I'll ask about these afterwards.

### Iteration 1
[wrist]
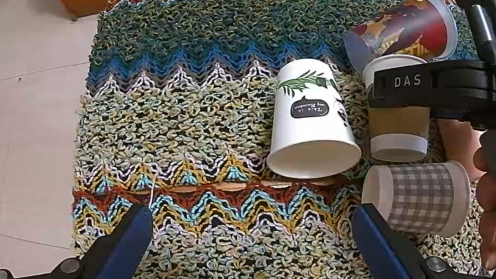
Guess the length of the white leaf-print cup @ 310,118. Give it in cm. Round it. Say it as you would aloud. Ten centimetres.
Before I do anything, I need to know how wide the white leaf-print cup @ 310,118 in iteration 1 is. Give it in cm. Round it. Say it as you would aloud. Six centimetres.

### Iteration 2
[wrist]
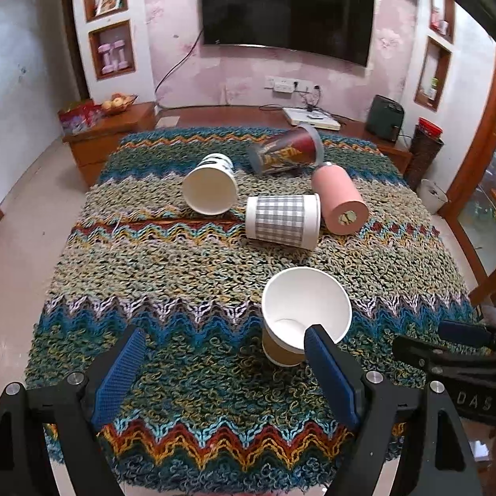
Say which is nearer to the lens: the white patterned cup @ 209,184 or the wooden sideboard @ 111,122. The white patterned cup.
